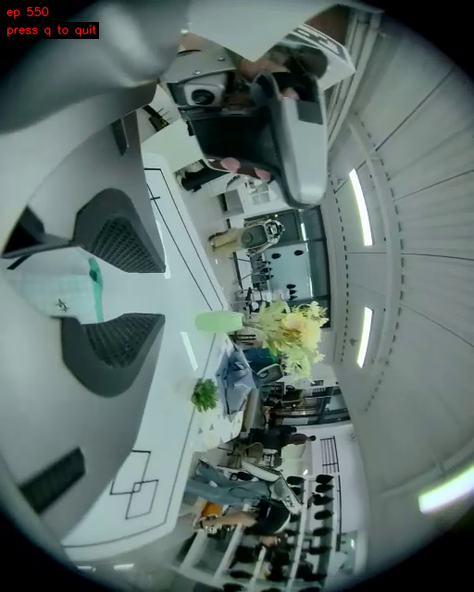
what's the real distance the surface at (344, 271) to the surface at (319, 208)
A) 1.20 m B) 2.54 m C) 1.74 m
C

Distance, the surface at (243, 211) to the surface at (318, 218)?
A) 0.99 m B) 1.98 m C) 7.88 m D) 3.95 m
B

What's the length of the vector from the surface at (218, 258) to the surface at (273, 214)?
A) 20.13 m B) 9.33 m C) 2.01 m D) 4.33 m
C

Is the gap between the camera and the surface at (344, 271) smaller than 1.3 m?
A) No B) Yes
A

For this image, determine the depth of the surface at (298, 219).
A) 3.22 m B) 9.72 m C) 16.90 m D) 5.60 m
A

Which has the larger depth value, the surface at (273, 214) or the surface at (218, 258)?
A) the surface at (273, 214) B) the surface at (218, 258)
A

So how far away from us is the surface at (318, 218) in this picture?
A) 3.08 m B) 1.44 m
A

